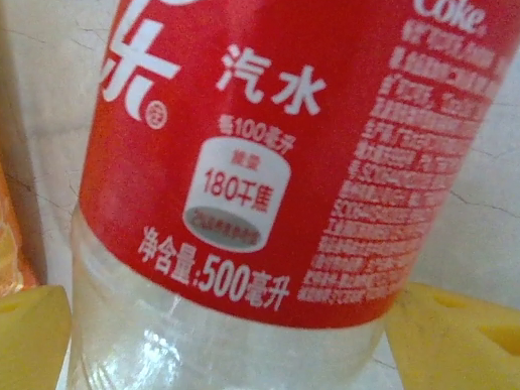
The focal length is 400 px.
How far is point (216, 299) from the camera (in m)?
0.049
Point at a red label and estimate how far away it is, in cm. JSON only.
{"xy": [306, 63], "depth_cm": 4.0}
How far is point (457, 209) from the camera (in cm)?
9.3
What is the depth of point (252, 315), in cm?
4.9
